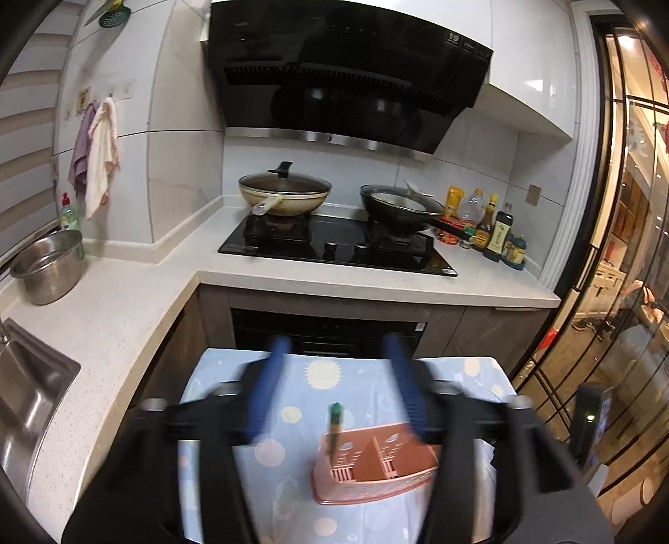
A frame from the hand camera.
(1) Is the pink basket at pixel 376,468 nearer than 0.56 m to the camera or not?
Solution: Yes.
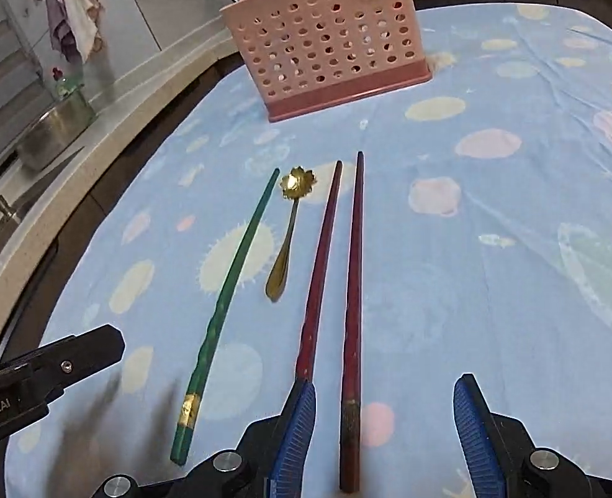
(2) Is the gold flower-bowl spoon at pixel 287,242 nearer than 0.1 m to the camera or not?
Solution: No.
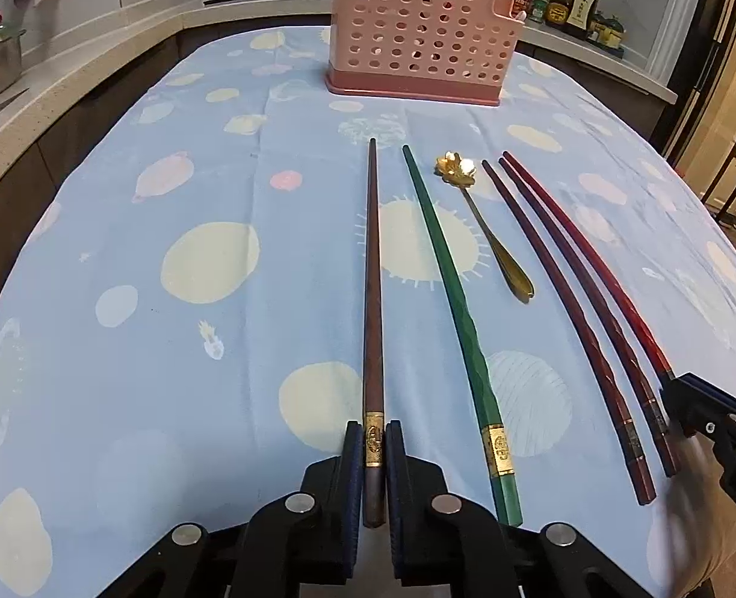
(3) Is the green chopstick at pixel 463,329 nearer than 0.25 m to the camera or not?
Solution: Yes.
